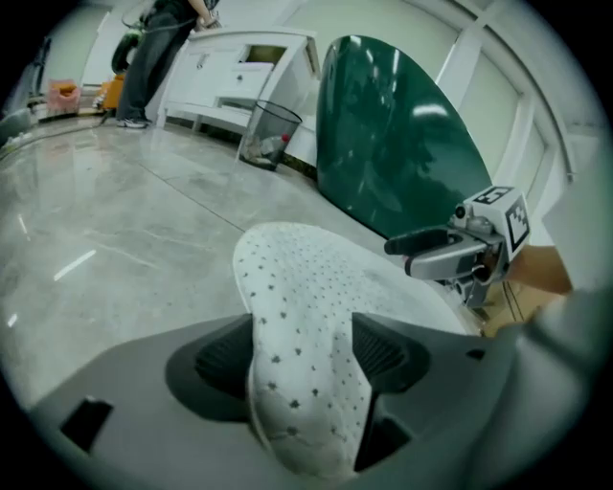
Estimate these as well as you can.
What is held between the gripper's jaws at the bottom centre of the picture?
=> It is a white, flexible-looking item with small dark marks all over it.
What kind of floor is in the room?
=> A shiny grey tiled floor.
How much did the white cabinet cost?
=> Can't tell from the photo.
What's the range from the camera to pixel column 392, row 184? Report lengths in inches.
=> 18.0 inches.
